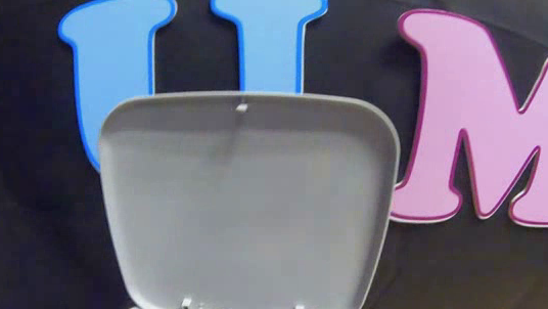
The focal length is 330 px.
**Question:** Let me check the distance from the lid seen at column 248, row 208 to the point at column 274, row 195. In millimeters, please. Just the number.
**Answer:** 19

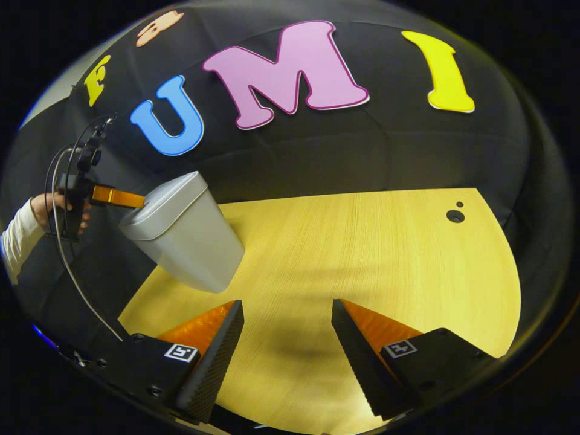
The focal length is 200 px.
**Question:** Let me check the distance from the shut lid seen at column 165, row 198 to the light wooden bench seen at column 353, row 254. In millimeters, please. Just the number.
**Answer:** 449

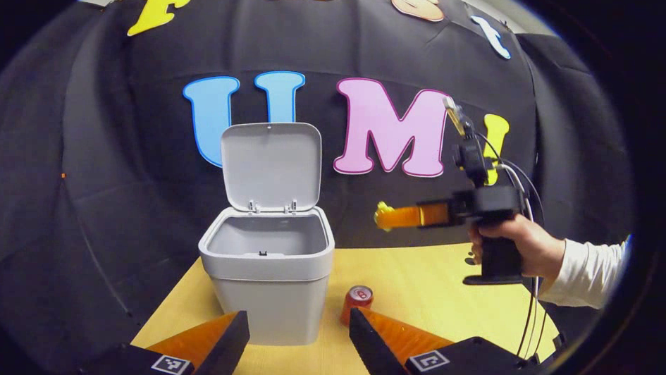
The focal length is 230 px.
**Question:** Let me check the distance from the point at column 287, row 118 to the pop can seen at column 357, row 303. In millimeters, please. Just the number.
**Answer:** 531

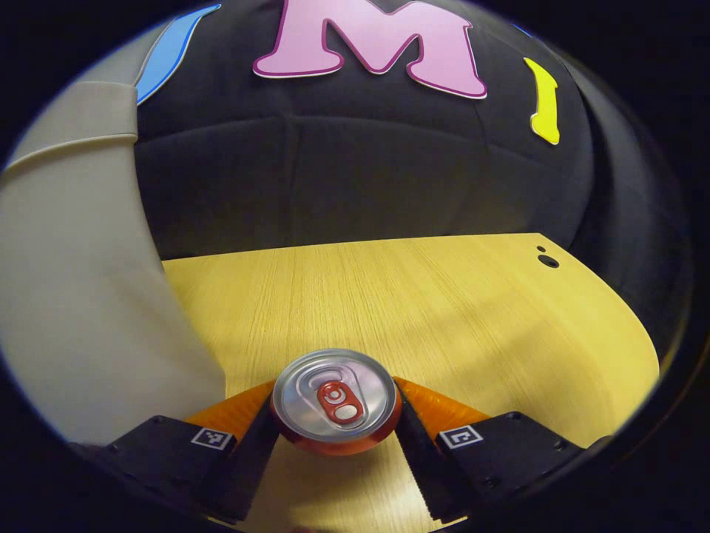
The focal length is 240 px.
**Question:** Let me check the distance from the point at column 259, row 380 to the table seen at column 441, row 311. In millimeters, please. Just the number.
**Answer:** 232

